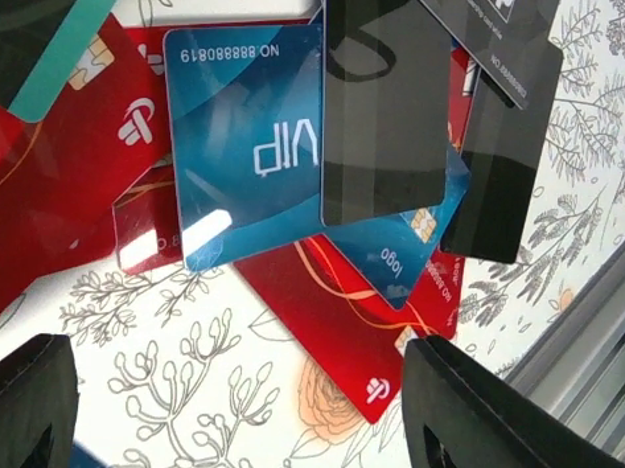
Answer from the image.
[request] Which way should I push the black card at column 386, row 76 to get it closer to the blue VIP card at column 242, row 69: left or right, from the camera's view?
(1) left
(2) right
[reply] 1
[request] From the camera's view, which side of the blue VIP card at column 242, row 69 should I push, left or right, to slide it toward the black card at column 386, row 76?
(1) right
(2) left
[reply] 2
